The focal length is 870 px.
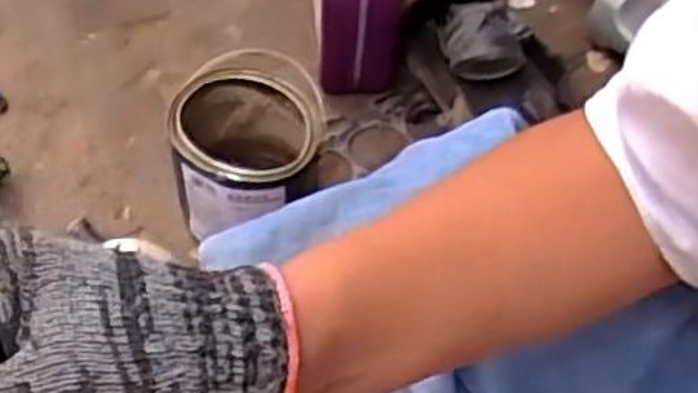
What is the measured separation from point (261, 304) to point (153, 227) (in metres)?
0.75

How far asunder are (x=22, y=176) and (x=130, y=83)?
0.609 feet

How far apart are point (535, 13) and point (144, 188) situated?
0.58m

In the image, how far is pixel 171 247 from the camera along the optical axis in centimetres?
98.7

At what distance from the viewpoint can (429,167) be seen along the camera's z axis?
449 millimetres

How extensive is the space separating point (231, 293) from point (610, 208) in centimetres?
17.7

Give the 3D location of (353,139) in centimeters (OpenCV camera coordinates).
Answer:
(0.4, -7.0, 106.7)

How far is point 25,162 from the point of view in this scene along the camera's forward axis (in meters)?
1.00

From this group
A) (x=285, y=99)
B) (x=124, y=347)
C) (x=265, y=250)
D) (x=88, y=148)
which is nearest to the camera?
(x=124, y=347)

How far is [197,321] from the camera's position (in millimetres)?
241

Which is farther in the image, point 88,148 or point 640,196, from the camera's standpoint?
point 88,148

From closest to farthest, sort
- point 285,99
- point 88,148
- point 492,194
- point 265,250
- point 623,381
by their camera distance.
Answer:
point 492,194 < point 623,381 < point 265,250 < point 285,99 < point 88,148

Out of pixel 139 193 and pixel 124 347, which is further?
pixel 139 193

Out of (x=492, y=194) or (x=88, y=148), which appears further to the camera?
(x=88, y=148)

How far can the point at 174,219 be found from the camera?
986 mm

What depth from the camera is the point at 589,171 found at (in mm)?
360

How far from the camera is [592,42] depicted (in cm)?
113.7

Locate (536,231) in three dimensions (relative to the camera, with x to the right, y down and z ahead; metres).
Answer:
(0.071, 0.013, 0.348)

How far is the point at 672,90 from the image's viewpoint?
0.32m

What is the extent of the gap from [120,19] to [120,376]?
99.7 centimetres

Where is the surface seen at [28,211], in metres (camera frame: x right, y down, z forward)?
(-0.383, 0.019, 1.009)

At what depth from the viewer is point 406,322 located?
30.2cm
